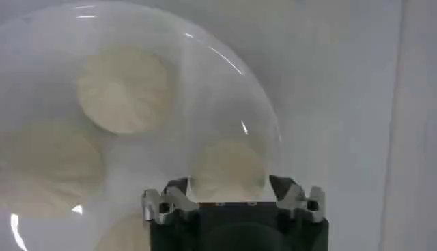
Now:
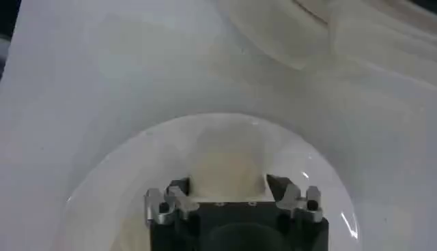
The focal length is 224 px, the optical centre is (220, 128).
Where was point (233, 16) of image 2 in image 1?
out of view
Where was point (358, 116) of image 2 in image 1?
[272, 25]
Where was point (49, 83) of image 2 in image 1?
out of view
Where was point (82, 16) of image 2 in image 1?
out of view
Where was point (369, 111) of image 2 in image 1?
[283, 20]
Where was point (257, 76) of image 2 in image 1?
out of view
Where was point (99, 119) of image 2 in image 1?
out of view
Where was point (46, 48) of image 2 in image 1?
out of view
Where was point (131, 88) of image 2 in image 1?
out of view
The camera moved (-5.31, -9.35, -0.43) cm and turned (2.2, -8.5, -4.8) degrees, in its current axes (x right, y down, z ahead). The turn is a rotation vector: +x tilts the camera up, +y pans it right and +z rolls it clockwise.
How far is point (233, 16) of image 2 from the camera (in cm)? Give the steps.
Match in image 1: out of view, so can't triangulate
Estimated depth ≈ 23.8 cm
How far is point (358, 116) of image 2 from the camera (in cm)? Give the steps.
Match in image 1: (272, 25)
Lens distortion: small
With the camera's turn undone = (272, 25) rotated by (-2.2, 8.5, 4.8) degrees = (316, 37)
Disparity in y = 37 - 116 = -79 px
Pixels from centre = 37 - 128 = -91 px
Depth = (focal length * move down - pixels from centre * move ahead) / disparity = (224 * (-9.35) - (-91) * (-0.43)) / (-79) = (-2094.4 - 39.13) / (-79) = -2133.53 / (-79) = 27.0 cm
